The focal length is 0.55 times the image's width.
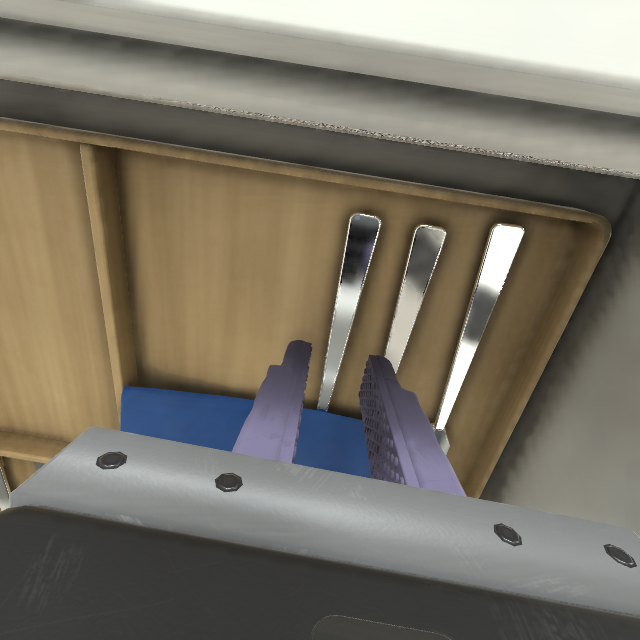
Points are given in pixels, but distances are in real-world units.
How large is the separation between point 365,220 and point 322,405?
0.12m

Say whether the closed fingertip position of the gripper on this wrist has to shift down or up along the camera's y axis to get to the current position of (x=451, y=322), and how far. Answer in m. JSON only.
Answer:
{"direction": "up", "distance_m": 0.024}

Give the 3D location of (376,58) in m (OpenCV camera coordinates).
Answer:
(0.009, -0.043, 0.060)

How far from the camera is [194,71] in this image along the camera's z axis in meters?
0.07

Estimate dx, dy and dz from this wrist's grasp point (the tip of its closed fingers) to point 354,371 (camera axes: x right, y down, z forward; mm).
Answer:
(13, 6, 38)

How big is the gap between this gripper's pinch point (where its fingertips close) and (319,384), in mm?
48

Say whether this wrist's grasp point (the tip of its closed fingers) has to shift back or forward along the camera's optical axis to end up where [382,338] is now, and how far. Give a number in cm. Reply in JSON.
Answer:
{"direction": "forward", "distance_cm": 2.7}

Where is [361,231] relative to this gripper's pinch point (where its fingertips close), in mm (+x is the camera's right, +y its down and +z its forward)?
(12, -69, -6)

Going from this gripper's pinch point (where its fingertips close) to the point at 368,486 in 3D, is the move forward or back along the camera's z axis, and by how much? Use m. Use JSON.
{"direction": "back", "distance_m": 0.114}

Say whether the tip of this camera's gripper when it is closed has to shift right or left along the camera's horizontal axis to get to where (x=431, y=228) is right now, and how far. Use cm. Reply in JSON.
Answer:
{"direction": "right", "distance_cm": 4.6}

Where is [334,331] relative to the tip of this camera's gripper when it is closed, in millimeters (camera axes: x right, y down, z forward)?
(0, -19, 20)

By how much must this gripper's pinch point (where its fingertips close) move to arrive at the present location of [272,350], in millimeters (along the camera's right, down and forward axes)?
(-37, -7, 36)

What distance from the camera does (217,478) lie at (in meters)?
0.06

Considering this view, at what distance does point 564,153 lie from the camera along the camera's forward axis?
0.08 metres

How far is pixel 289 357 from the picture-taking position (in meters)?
0.16

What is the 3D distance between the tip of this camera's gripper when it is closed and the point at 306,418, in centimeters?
6.1

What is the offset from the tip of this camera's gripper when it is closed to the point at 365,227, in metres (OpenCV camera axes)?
(0.014, -0.070, -0.007)

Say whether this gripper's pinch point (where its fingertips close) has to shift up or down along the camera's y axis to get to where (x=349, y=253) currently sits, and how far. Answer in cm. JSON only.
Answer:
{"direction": "up", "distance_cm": 5.9}
